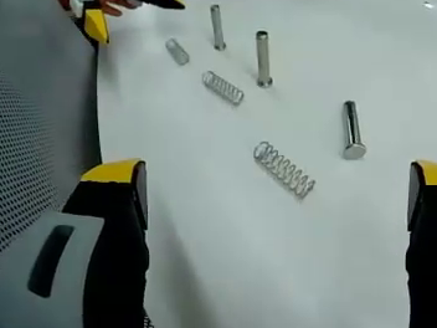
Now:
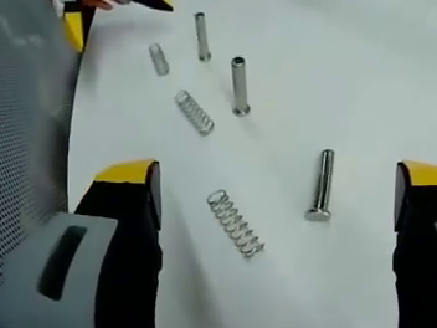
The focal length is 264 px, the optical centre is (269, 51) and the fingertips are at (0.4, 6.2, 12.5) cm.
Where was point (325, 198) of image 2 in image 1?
[357, 135]
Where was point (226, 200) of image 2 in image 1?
[271, 150]
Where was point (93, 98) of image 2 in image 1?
[116, 92]
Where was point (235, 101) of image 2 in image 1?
[259, 74]
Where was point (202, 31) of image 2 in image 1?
[218, 22]
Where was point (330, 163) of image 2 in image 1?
[354, 111]
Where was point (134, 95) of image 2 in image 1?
[158, 84]
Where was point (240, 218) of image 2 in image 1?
[287, 162]
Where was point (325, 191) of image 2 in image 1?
[356, 131]
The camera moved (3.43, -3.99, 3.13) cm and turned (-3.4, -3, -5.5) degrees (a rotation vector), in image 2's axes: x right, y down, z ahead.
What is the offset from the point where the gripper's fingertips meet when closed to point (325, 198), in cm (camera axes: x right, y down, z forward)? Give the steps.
In image 1: (357, 135)
Lens distortion: too large to triangulate
Estimated depth ≈ 16.3 cm
Right of the camera ≈ 4.0 cm
Down from the camera ≈ 10.4 cm
Offset = (right, down, depth) - fingertips = (4.0, 10.4, 16.3) - (0.4, 6.2, 12.5) = (3.6, 4.2, 3.8) cm
Between the fingers? no
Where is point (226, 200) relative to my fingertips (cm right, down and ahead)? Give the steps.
In image 1: (271, 150)
Lens distortion: too large to triangulate
Estimated depth ≈ 16.9 cm
Right of the camera ≈ -3.1 cm
Down from the camera ≈ 10.9 cm
Offset = (right, down, depth) - fingertips = (-3.1, 10.9, 16.9) - (0.4, 6.2, 12.5) = (-3.5, 4.7, 4.4) cm
Between the fingers? no
